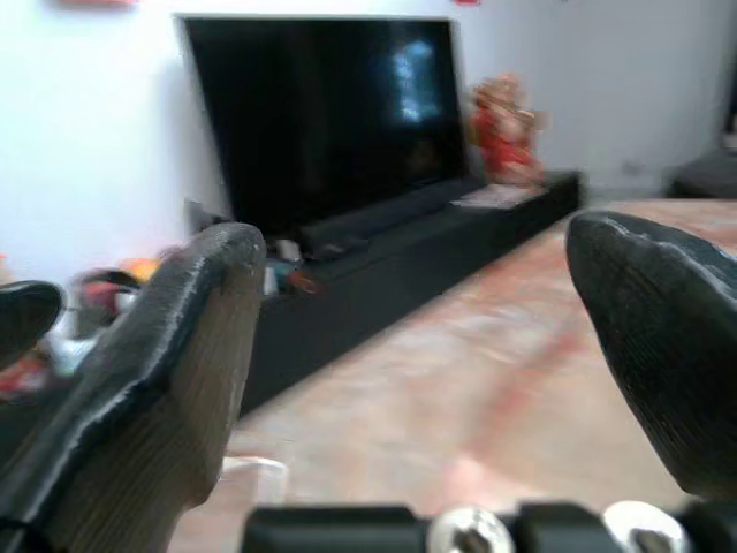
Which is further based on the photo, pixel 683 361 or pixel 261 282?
pixel 261 282

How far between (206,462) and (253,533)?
0.100 ft

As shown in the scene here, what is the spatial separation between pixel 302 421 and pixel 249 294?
26.9 centimetres

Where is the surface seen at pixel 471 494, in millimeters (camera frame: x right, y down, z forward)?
(56, 121, 246)

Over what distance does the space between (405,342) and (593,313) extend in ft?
1.11

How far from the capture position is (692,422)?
2.64 inches

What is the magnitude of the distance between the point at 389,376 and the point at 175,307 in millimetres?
324

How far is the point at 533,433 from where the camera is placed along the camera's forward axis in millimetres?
282

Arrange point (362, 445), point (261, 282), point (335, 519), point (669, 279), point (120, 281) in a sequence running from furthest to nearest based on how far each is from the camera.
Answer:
1. point (120, 281)
2. point (362, 445)
3. point (261, 282)
4. point (669, 279)
5. point (335, 519)

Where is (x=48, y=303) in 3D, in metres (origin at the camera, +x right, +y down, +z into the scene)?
(-0.121, 0.014, 0.177)

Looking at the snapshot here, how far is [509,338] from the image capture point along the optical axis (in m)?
0.40

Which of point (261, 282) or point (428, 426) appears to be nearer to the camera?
point (261, 282)

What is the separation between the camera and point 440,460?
274mm

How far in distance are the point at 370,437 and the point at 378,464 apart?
0.089 feet

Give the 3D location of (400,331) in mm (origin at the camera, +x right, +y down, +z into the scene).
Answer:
(32, 62, 449)

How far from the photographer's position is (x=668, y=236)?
0.07 m

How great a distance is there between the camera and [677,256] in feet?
0.23

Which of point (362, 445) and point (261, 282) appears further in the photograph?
point (362, 445)

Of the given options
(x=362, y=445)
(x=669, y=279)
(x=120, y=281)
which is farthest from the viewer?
(x=120, y=281)

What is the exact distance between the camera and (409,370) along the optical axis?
377mm

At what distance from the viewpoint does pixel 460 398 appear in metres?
0.33

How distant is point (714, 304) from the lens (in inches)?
2.44
